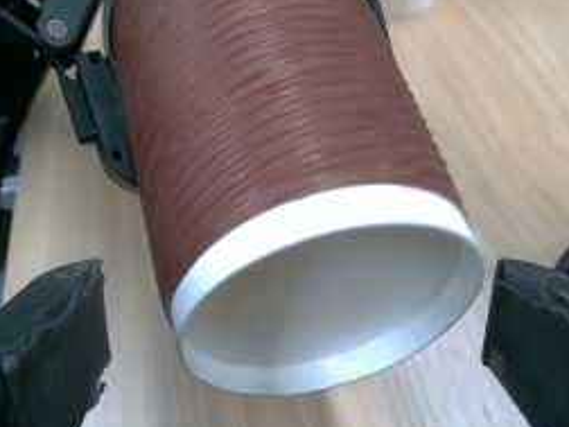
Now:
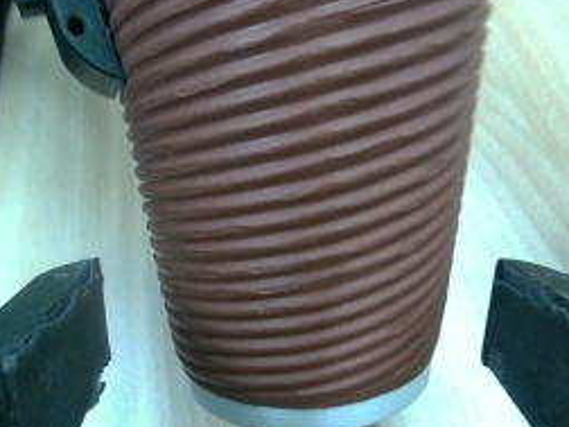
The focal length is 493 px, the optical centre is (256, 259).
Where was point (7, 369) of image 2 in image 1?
on the gripper
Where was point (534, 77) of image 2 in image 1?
[473, 134]
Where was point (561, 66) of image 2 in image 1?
[495, 125]
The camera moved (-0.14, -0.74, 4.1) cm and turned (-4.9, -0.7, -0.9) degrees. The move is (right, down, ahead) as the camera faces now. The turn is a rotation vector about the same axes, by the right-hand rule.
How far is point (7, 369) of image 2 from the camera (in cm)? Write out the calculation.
Same point in image 1: it moves with the camera, so can't triangulate
Depth ≈ 6.2 cm
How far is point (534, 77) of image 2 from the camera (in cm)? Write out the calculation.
Same point in image 1: (473, 134)
Lens distortion: small
Without the rotation = (473, 134) rotated by (4.9, 0.7, 0.9) degrees = (488, 91)
Disparity in x = 488 − 534 = -46 px
Pixels from centre = 488 − 256 = 232 px
Depth = (focal length × move right − pixels from centre × move ahead) / disparity = (493 × (-0.14) − 232 × 4.1) / (-46) = (-69.02 − 951.2) / (-46) = -1020.22 / (-46) = 22.2 cm
